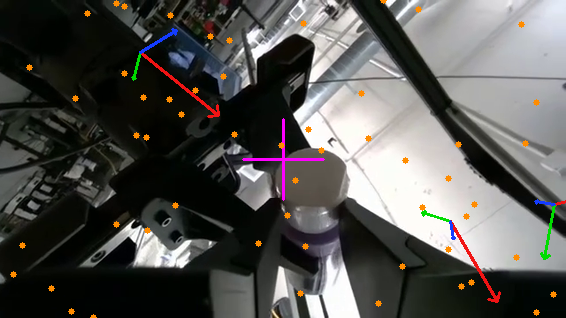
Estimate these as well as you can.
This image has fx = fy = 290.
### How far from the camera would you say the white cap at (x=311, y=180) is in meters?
Depth: 0.102 m.

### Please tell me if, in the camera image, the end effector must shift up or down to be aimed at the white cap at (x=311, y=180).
Up, toward the white cap at (x=311, y=180).

